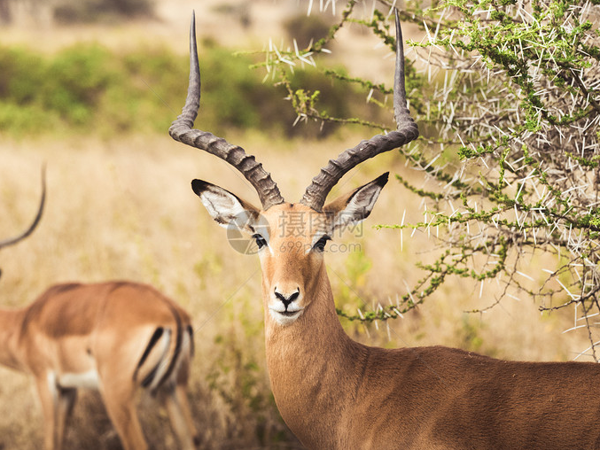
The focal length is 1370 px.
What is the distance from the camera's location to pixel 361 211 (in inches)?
284

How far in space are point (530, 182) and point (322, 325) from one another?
70.5 inches

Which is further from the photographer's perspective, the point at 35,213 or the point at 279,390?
the point at 35,213

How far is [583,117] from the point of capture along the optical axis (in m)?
6.80

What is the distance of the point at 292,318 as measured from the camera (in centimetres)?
642

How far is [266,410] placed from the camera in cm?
1116

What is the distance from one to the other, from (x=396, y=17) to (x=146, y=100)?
3104cm

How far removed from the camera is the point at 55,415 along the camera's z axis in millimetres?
11522

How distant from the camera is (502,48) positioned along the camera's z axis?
5832 mm

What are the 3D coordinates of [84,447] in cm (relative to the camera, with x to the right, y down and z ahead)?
(-193, 200, 1224)

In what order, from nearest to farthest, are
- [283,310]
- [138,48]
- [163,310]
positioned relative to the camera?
[283,310] < [163,310] < [138,48]

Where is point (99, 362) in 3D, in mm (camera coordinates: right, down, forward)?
(-1658, 1141, 11292)

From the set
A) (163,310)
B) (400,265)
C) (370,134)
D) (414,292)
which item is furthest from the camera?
(370,134)

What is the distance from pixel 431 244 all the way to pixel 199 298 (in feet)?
10.0

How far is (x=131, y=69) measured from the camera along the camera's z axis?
39730 mm

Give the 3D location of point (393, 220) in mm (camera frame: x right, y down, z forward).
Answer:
(1291, -68, 18943)

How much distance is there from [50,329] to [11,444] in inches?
53.3

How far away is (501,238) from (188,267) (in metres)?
10.2

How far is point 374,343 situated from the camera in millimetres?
12176

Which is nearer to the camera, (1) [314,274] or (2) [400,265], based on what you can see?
(1) [314,274]

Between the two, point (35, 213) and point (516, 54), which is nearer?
point (516, 54)

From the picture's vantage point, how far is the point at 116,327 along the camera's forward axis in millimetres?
11302

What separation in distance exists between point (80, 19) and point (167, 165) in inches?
1276
